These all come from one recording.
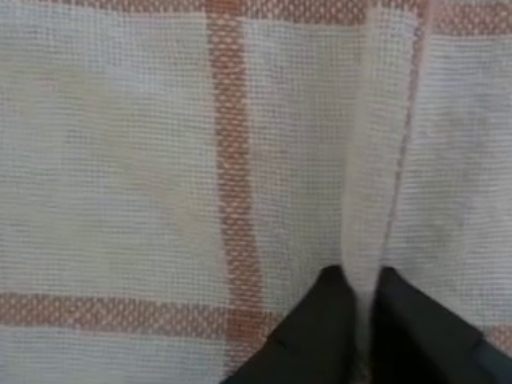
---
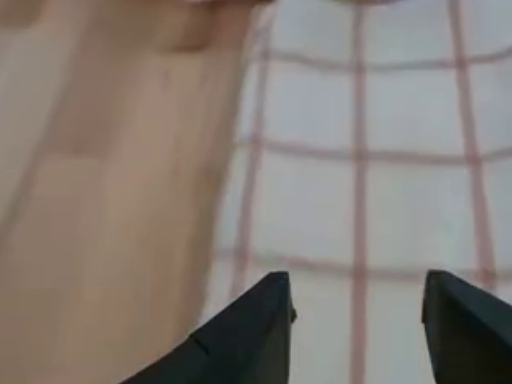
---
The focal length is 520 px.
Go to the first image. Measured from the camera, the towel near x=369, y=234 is 10.2 cm away.
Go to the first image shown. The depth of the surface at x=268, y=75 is 10.1 cm.
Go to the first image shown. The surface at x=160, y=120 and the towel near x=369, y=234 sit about 4.6 cm from each other.
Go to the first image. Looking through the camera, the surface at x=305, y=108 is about 10.1 cm away.
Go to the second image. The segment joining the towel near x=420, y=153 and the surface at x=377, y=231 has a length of 5.5 cm.
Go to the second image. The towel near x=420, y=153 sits 27.8 cm from the camera.
